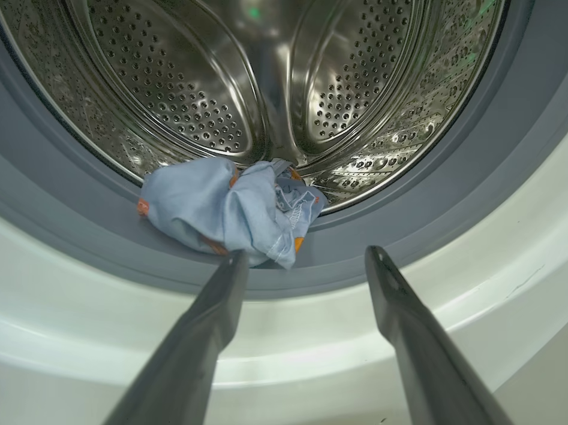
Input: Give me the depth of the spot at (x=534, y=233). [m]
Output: 0.20 metres
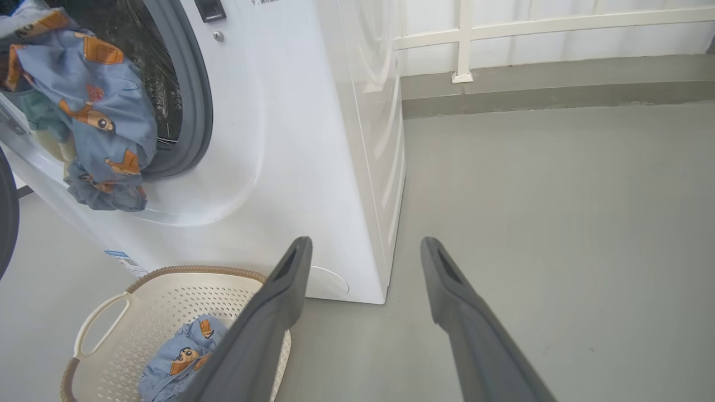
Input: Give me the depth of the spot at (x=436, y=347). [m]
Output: 0.41 metres
